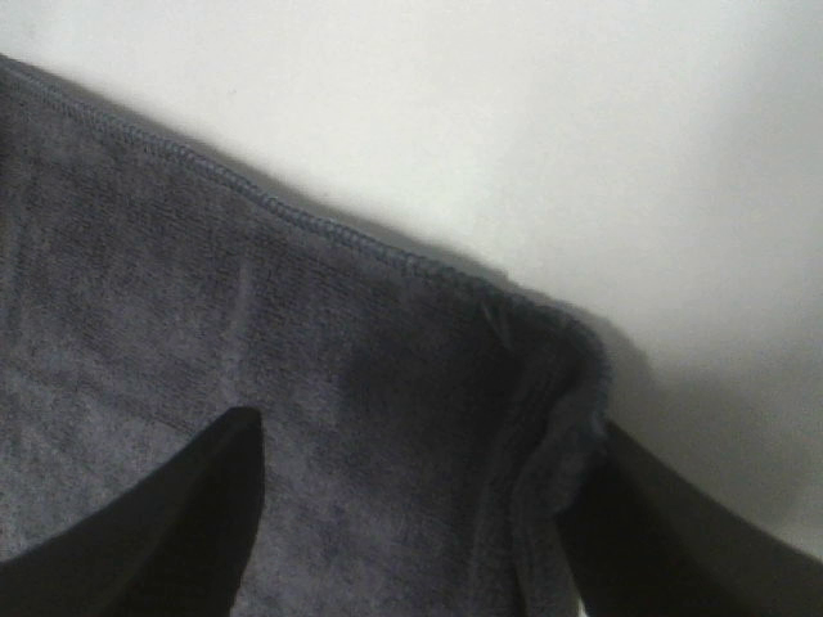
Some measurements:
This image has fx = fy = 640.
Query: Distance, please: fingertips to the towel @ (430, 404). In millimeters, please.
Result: approximately 13 millimeters
